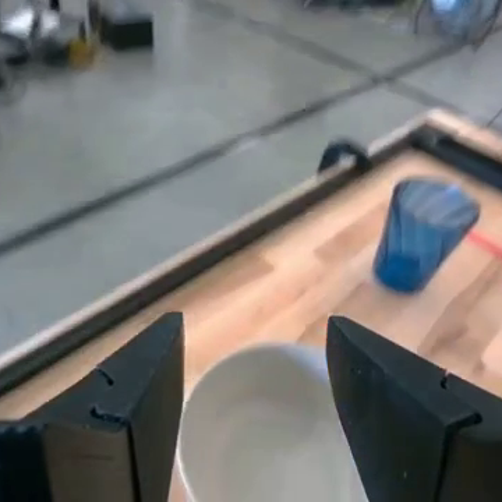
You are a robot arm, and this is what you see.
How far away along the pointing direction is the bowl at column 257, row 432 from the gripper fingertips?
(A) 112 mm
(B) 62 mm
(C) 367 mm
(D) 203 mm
(D) 203 mm
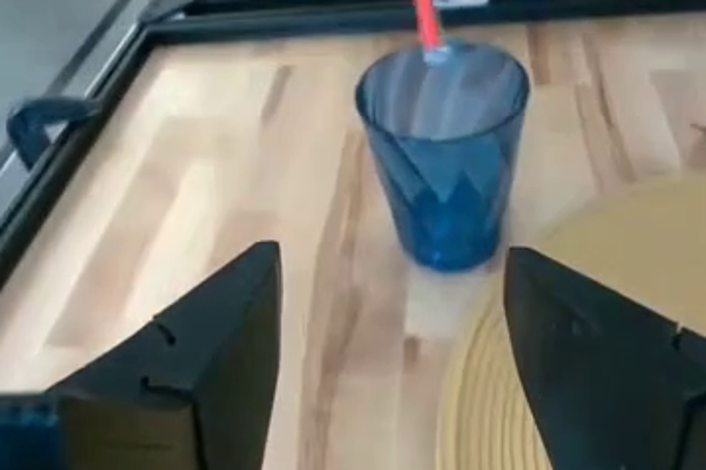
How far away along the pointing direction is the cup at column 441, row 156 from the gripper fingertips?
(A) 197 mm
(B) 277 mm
(A) 197 mm
